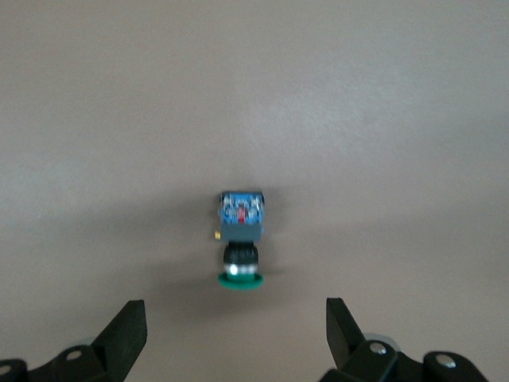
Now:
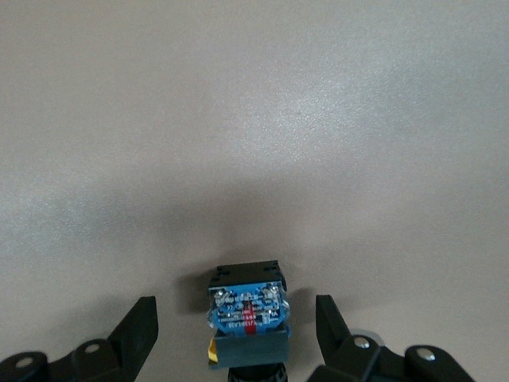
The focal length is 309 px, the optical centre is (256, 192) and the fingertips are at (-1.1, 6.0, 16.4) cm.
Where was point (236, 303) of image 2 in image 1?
[235, 204]
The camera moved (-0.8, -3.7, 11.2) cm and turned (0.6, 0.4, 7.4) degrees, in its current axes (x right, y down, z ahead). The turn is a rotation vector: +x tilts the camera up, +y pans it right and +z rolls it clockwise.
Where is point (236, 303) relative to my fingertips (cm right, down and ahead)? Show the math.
Match in image 1: (235, 204)
Lens distortion: small
Without the rotation = (235, 204) rotated by (-0.6, -0.4, -7.4) degrees = (235, 210)
Shift in y = 210 - 303 = -93 px
Pixels from centre = 210 - 192 = 18 px
Depth = (focal length × move down - pixels from centre × move ahead) / shift = (309 × (-3.7) - 18 × 11.2) / (-93) = (-1143.3 - 201.6) / (-93) = -1344.9 / (-93) = 14.5 cm
Right of the camera = (x - centre x) × depth / focal length = (236 - 256) × 14.5 / 309 = -0.9 cm
Down from the camera = (y - centre y) × depth / focal length = (303 - 192) × 14.5 / 309 = 5.2 cm
From the fingertips = (right, down, depth) - fingertips = (-0.9, 5.2, 14.5) - (-1.1, 6.0, 16.4) = (0.2, -0.8, -1.9) cm
Between the fingers? yes
